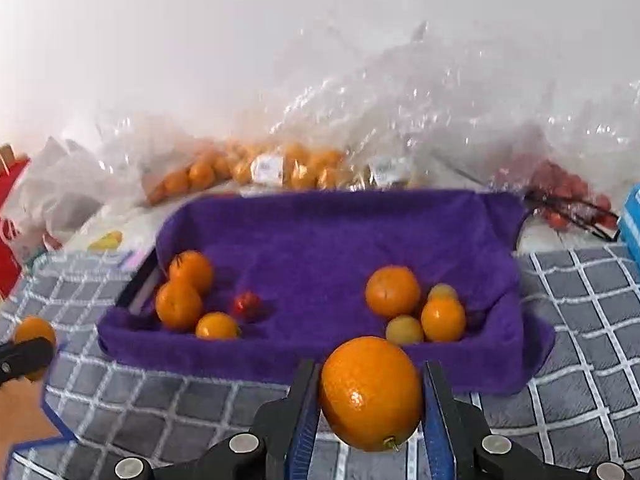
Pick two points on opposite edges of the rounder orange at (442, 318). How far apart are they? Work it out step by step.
True size ≈ 3.1 cm
Edge pixels: (421, 318), (465, 318)
Size in the image = 465 - 421 = 44 px
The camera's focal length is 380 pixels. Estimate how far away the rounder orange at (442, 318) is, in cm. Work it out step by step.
Depth = focal length × true size / size in the image = 380 × 3.1 / 44 = 26.8 cm
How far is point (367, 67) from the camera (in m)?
0.435
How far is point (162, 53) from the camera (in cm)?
47.5
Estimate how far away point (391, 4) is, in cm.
41.0
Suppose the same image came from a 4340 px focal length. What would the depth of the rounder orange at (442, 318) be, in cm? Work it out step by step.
Depth = focal length × true size / size in the image = 4340 × 3.1 / 44 = 305.8 cm
